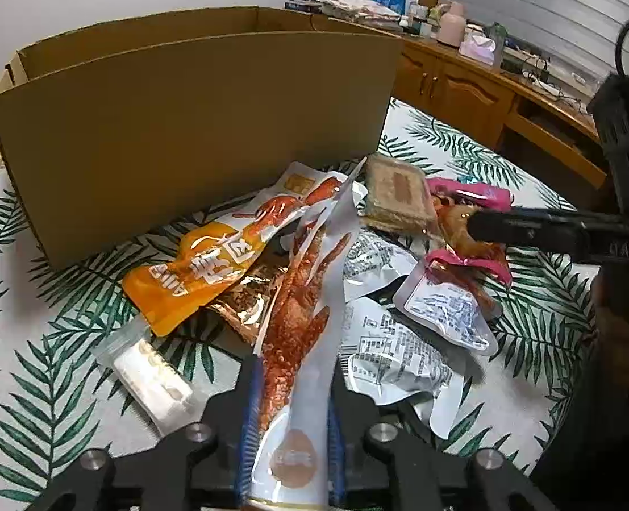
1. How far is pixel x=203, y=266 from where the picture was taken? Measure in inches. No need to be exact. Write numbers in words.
Seven inches.
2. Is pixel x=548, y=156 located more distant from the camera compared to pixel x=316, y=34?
Yes.
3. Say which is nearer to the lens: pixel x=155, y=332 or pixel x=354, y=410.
Pixel x=354, y=410.
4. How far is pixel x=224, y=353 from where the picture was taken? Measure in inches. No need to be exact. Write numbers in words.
Six inches.
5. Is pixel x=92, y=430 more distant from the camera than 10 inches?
No.
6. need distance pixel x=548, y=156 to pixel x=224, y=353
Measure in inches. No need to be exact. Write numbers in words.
Sixty-one inches.
